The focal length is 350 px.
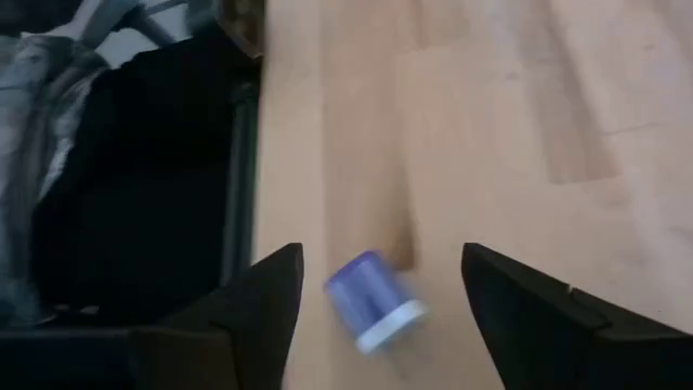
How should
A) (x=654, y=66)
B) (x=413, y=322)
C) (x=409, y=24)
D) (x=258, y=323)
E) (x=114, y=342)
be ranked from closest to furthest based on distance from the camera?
(x=114, y=342)
(x=258, y=323)
(x=413, y=322)
(x=654, y=66)
(x=409, y=24)

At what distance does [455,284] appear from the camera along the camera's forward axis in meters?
0.167

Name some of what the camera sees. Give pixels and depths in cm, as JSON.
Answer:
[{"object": "small purple clip", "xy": [371, 300], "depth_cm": 14.9}]

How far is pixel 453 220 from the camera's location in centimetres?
17.8

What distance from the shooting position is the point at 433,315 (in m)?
0.166

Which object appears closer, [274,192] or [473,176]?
[473,176]

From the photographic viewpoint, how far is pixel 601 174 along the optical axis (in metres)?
0.163

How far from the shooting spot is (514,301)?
0.078 meters

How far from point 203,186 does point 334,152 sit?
10.5 cm

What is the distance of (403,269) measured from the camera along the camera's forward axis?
0.582 ft

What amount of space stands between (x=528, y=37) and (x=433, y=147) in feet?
0.279

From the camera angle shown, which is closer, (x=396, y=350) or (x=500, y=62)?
(x=396, y=350)

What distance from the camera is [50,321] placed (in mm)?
276

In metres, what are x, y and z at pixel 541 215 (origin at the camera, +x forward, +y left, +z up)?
(0.166, -0.091, -0.009)

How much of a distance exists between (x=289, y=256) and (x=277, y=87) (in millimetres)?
185

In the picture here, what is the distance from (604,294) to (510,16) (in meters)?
0.160

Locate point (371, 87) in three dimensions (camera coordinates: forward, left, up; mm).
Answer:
(223, -15, 69)

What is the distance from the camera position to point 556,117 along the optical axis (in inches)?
7.06
